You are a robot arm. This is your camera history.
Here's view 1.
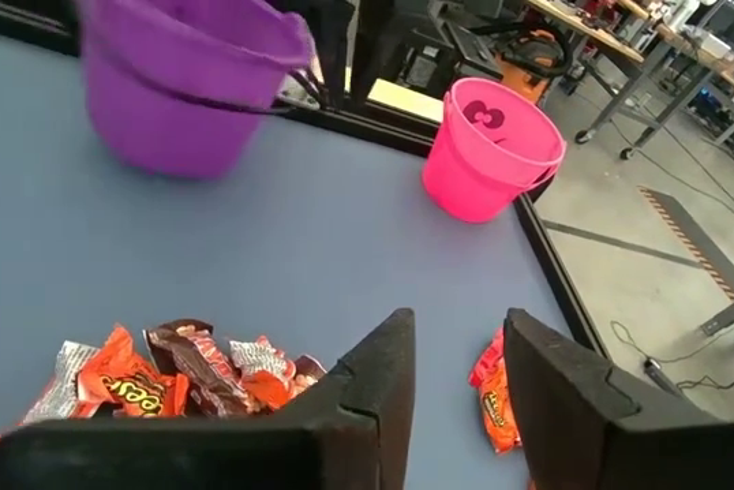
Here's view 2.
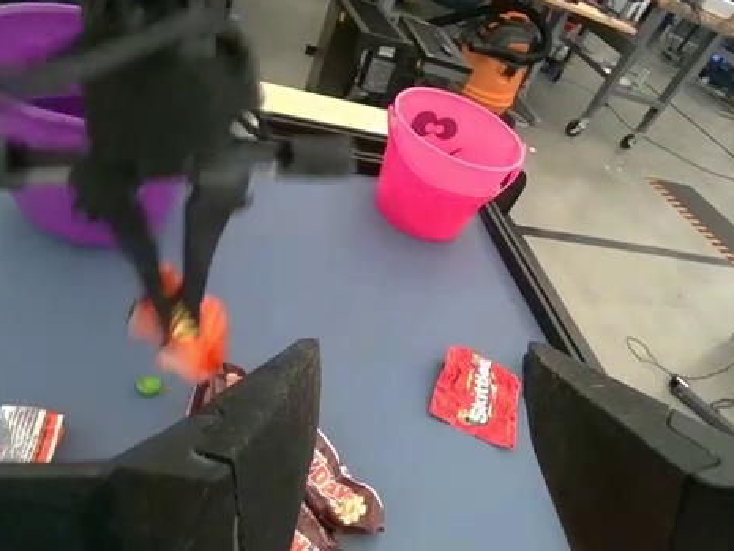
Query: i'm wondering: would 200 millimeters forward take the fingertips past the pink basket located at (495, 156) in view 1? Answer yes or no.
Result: No.
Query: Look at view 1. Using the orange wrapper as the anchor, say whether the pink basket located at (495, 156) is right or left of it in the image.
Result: Right.
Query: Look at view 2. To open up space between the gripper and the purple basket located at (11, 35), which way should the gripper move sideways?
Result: Right.
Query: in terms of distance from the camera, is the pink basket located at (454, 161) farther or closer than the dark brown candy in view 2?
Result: Farther.
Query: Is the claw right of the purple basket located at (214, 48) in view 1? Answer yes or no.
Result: Yes.
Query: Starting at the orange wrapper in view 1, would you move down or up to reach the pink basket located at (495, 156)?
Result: Up.
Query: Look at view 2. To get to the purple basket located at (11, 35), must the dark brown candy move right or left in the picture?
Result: Left.
